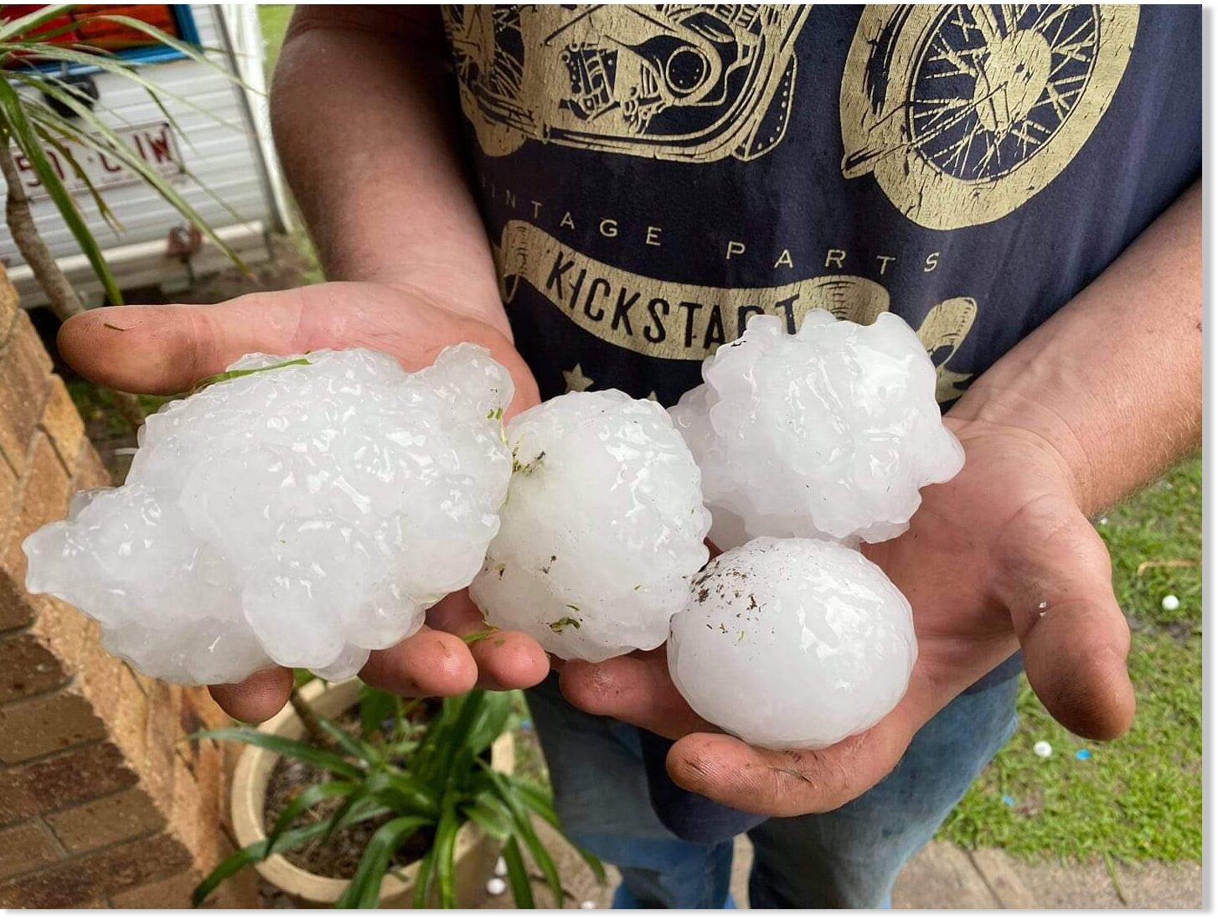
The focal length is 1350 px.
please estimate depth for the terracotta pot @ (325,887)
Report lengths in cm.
Roughly 125.9 centimetres
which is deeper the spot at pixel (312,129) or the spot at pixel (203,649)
The spot at pixel (312,129)
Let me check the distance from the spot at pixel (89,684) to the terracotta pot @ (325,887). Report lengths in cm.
Roughly 31.8 centimetres
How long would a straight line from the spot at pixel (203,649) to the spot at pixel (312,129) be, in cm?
Roughly 48.0 centimetres
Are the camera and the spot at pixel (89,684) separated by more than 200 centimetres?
No
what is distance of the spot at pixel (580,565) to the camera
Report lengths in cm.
Roughly 86.0 centimetres
